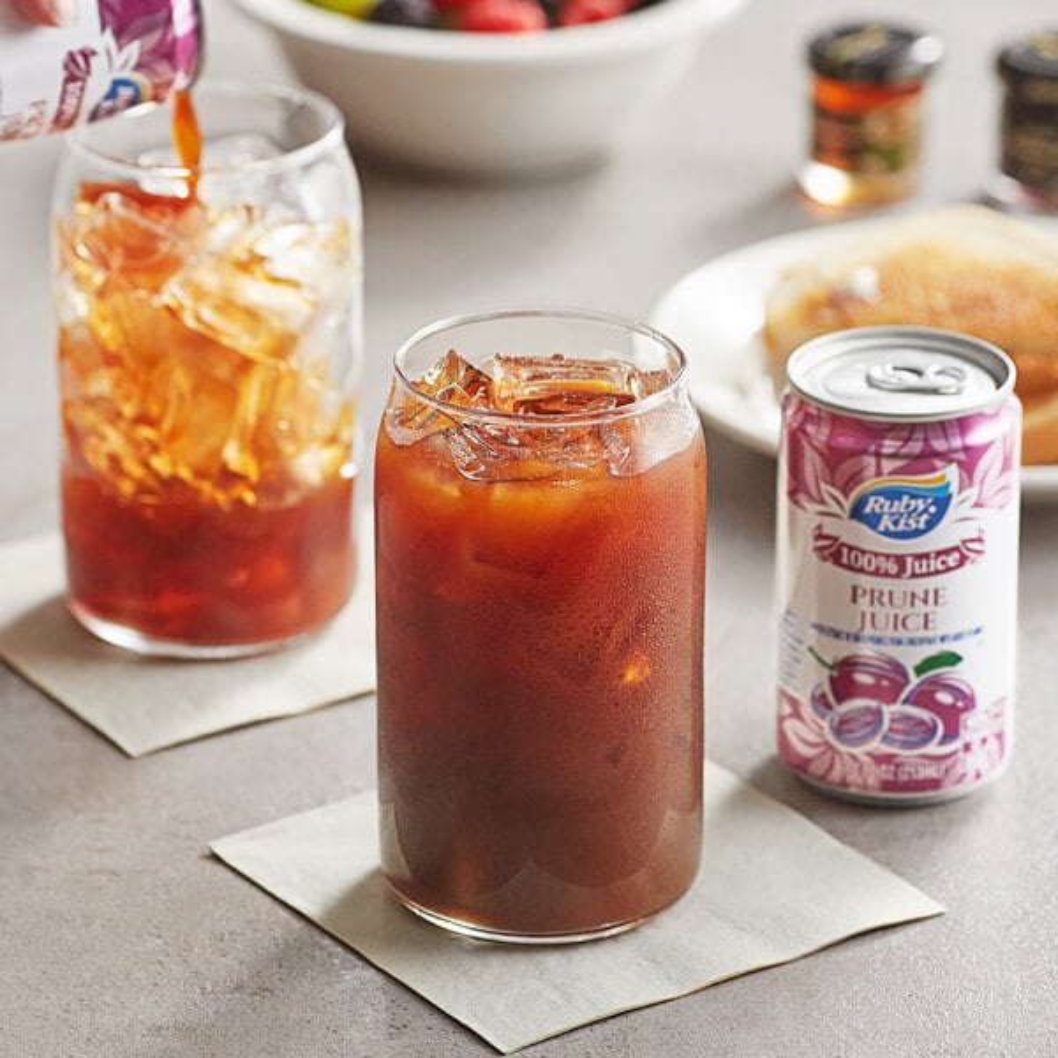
### How much is the width of the drinking glass seen at (538,626)?
7.2 cm

### How wide must the gripper open to fit around the ruby kist can seen at (896,563)?
5.6 cm

### Which of these is closer to the viewer: the black jar lid seen at (875,53) or the drinking glass seen at (538,626)?
The drinking glass

